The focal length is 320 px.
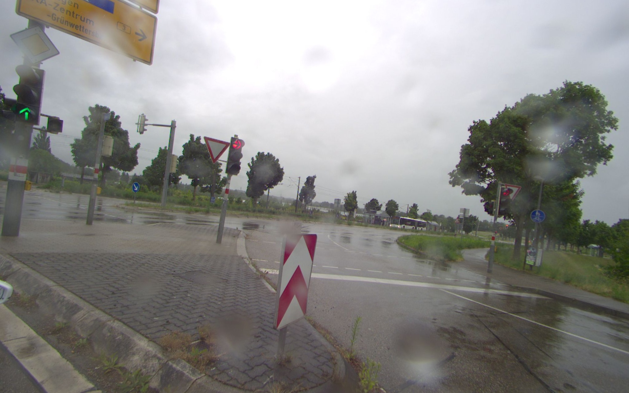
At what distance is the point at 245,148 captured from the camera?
10.2 m

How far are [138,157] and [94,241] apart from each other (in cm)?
3578

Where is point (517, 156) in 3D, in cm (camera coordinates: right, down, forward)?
(1138, -268, 1825)

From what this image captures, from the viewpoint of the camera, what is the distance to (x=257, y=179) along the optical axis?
50.6m

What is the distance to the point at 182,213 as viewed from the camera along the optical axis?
67.6 feet

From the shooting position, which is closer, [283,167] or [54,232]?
[54,232]

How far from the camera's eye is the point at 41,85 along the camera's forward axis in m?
6.70

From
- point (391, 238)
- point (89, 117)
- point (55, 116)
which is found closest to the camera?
point (55, 116)

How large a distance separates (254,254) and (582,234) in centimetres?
9238

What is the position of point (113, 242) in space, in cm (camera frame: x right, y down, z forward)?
(-491, 87, 785)

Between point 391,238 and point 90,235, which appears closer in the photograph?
point 90,235

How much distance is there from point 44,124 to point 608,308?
14.5 metres

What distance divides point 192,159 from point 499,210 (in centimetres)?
3845

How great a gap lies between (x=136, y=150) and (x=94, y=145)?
4.59 meters

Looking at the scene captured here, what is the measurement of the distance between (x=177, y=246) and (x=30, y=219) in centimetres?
515

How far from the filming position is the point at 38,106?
670cm

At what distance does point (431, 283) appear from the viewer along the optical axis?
9153 mm

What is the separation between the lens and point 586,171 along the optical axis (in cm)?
1807

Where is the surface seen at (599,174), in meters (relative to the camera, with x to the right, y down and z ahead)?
(15.57, -1.64, 17.78)

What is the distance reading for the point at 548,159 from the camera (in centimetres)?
1629

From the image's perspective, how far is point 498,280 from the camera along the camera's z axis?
1173 cm

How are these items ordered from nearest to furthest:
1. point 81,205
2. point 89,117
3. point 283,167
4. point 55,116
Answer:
point 55,116
point 81,205
point 89,117
point 283,167

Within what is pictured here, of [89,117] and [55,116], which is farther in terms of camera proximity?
[89,117]
